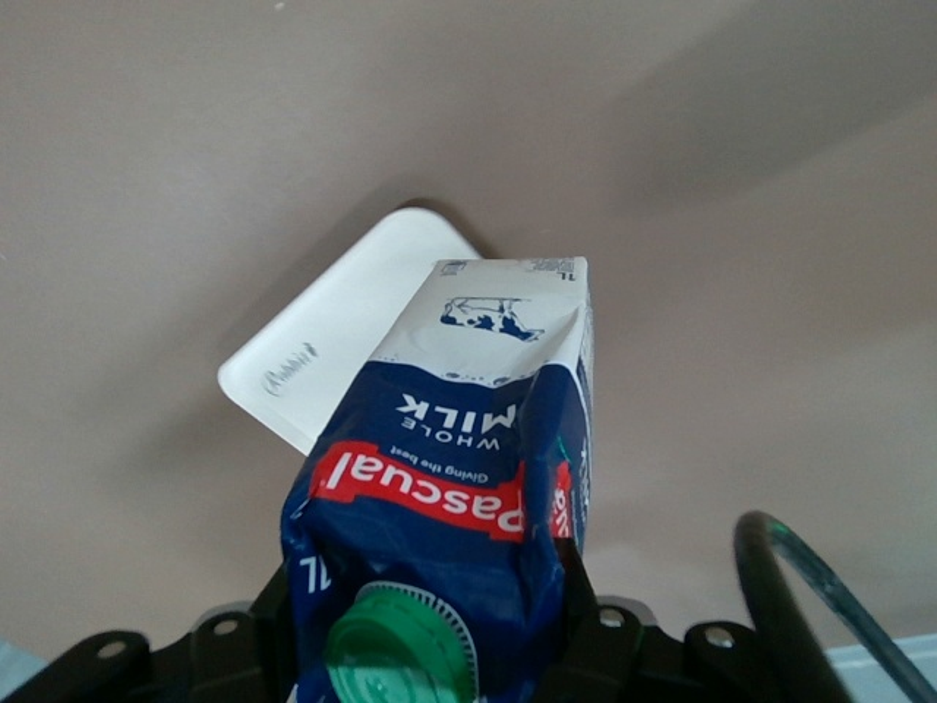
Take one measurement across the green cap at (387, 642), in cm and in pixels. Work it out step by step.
Physical size ≈ 2.9 cm
Opposite edges: (327, 642), (470, 642)
Size in the image = 470 - 327 = 143 px
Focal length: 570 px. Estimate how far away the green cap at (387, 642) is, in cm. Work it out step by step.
Depth = focal length × physical size / size in the image = 570 × 2.9 / 143 = 11.6 cm
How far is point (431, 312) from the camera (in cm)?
20.4
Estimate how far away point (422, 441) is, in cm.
14.1
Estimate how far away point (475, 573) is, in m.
0.11
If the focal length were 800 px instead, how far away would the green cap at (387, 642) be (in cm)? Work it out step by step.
Depth = focal length × physical size / size in the image = 800 × 2.9 / 143 = 16.2 cm
